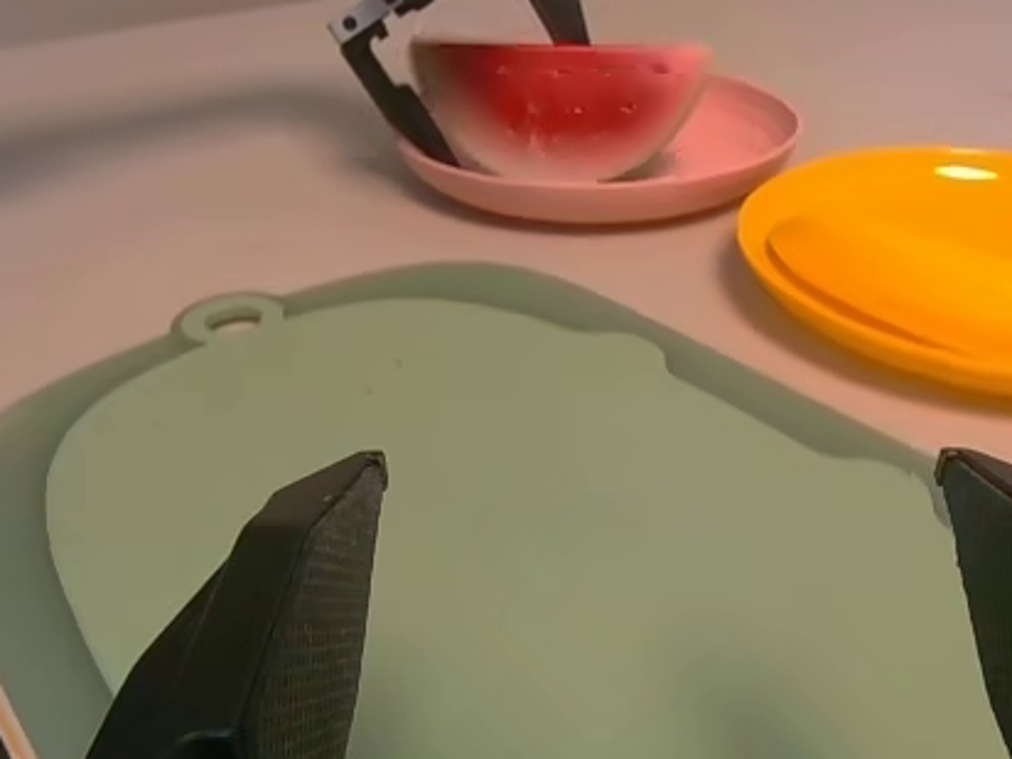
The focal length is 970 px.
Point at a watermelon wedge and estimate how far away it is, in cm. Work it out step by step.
Pixel: (553, 106)
Opposite edges: (430, 109), (693, 112)
Size in pixels = √((693 − 430)² + (112 − 109)²) = 263 px
Real size ≈ 11.2 cm
Distance from the camera = focal length × real size / size in pixels = 970 × 11.2 / 263 = 41.3 cm
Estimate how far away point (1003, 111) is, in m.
0.51
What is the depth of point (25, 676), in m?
0.20
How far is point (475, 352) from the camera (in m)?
0.31
